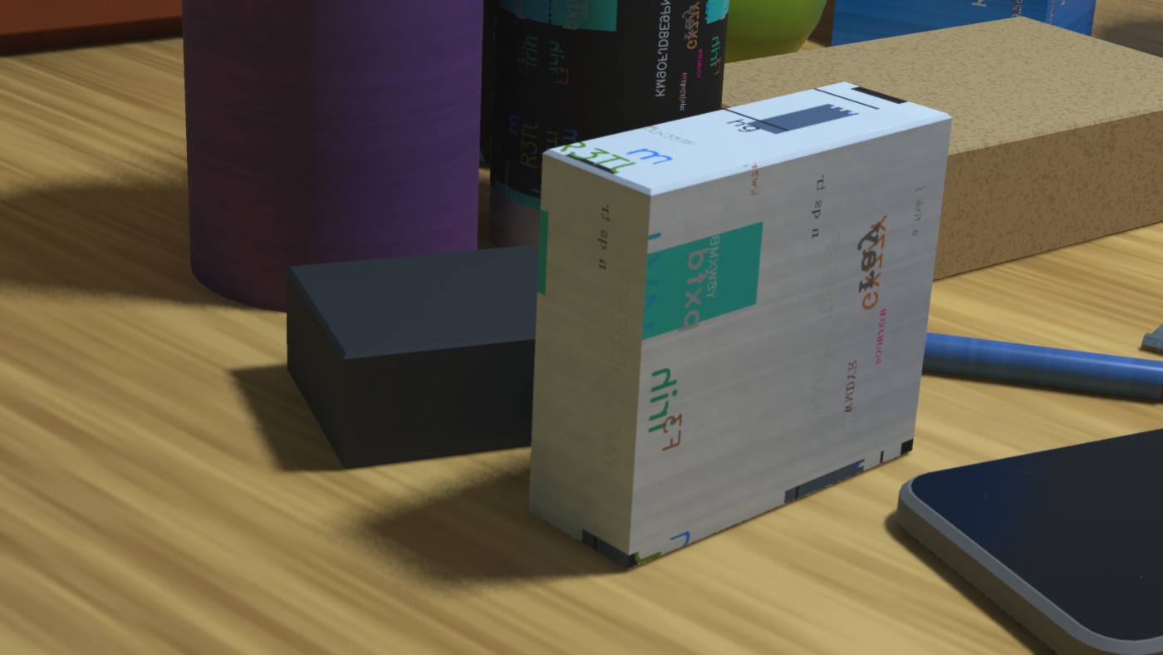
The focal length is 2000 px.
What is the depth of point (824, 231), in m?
0.367
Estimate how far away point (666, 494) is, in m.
0.361
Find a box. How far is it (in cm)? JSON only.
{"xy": [730, 312], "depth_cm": 35.6}
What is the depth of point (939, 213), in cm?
39.0
